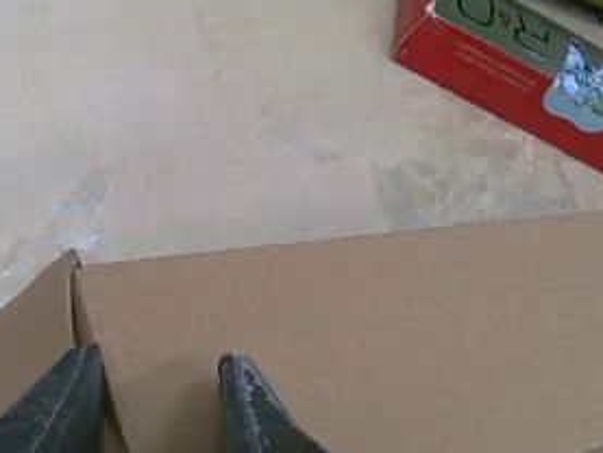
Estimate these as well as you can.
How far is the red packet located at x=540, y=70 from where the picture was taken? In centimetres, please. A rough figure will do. ~49 centimetres
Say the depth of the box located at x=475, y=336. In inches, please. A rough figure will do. ~8 inches
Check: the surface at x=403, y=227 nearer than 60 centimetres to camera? yes
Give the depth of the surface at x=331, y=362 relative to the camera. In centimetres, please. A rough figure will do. ~17 centimetres
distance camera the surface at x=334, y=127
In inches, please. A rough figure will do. ~18 inches
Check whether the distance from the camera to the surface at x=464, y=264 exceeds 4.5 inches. yes
